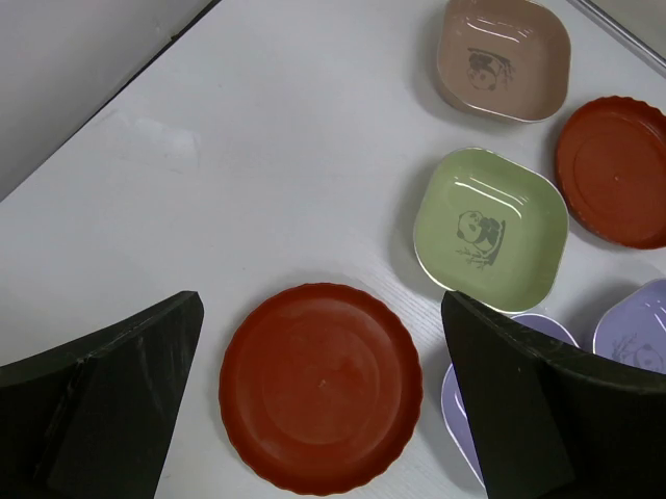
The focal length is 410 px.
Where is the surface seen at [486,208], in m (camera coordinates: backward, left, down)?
(-0.411, -0.152, -0.047)

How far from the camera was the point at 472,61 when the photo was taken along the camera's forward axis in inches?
17.42

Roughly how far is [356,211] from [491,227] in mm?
139

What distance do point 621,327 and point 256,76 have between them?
1.471 ft

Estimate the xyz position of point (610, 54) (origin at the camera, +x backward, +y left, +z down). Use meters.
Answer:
(-0.477, -0.325, -0.238)

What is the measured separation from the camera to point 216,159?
0.383 metres

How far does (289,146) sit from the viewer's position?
39.6 cm

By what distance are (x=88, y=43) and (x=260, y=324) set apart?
301 mm

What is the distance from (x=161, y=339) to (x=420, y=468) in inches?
12.44

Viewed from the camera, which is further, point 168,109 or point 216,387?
point 168,109

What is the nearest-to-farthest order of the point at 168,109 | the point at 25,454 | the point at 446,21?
the point at 25,454 < the point at 168,109 < the point at 446,21

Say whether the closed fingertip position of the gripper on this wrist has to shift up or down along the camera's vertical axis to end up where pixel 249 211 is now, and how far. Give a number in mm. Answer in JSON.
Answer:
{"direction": "up", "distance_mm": 57}

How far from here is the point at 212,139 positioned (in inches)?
15.20

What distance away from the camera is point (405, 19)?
0.444 m

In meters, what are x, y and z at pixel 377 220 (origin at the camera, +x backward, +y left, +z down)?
(-0.394, -0.040, -0.033)

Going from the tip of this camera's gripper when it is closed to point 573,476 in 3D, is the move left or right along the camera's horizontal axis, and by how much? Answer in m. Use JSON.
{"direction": "right", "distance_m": 0.048}

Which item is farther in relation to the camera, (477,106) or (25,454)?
(477,106)

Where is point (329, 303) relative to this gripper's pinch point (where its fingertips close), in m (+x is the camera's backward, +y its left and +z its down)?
(-0.219, 0.000, 0.027)

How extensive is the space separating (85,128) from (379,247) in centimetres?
29.4

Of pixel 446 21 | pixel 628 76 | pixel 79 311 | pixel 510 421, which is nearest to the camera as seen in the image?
pixel 510 421

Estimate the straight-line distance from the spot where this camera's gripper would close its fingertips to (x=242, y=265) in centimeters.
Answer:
23.2

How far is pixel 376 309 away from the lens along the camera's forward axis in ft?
1.207

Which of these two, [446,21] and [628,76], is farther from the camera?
[628,76]

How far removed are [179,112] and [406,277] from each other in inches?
10.52

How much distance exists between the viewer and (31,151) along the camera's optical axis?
1.250 feet

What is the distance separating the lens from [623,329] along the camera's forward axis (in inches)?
16.13

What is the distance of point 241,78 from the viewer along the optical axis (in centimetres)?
40.2
